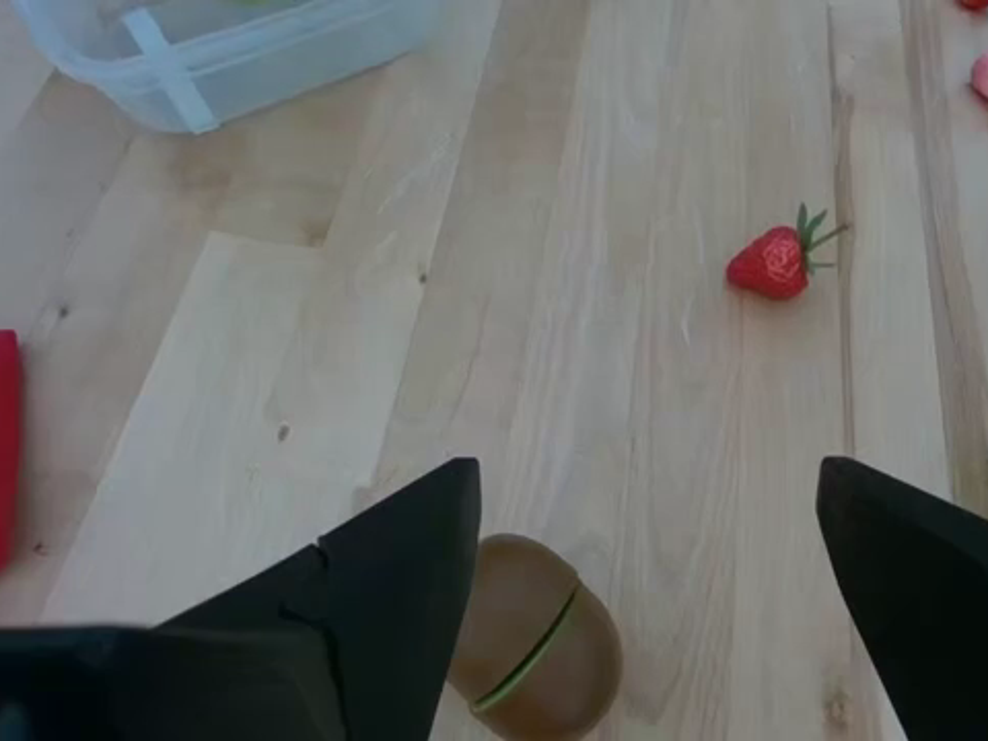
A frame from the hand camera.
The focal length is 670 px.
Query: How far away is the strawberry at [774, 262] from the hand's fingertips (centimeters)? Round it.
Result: 20 centimeters.
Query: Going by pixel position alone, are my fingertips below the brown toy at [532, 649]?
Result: No.
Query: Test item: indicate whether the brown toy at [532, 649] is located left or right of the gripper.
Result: Left.
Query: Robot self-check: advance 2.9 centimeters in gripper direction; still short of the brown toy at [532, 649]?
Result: Yes.
